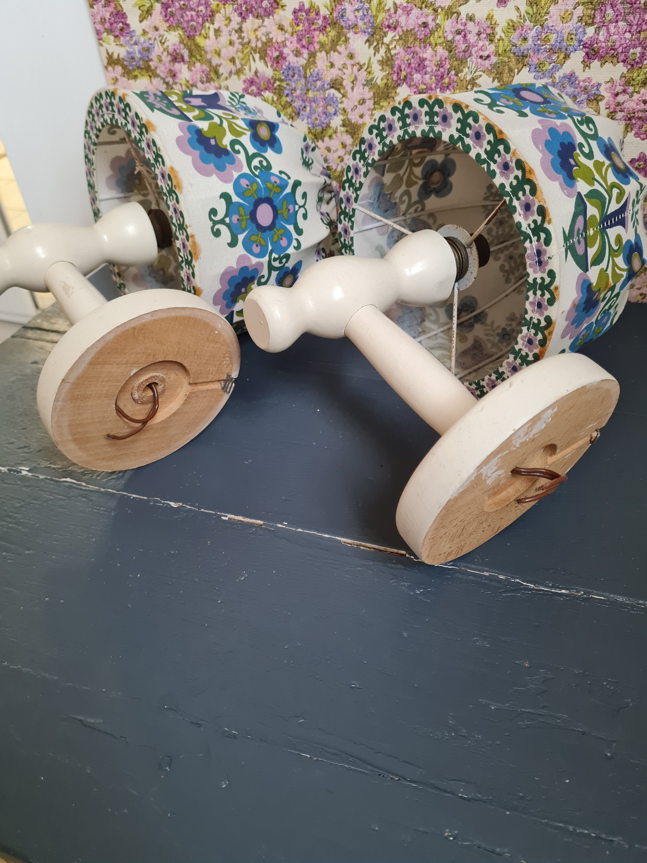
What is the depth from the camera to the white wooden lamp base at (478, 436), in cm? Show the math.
Opposite edges: (315, 262), (512, 521)
Real size parallel to the image plane ~ 19.3 cm
Size in the image = sqrt((512 - 315)**2 + (521 - 262)**2) = 325 px
Focal length ~ 650 px
Depth = focal length * real size / size in the image = 650 * 19.3 / 325 = 38.6 cm
